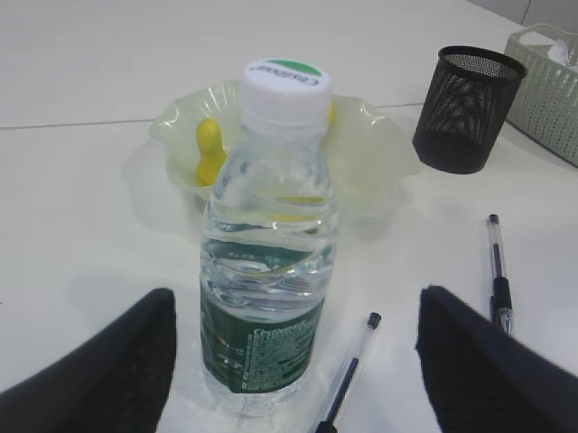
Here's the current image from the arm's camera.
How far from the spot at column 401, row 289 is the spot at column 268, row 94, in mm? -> Approx. 222 mm.
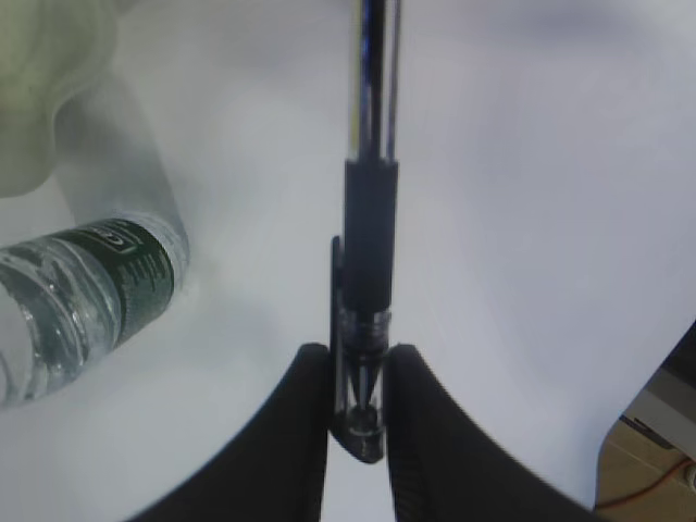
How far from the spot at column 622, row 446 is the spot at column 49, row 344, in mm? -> Approx. 1141 mm.
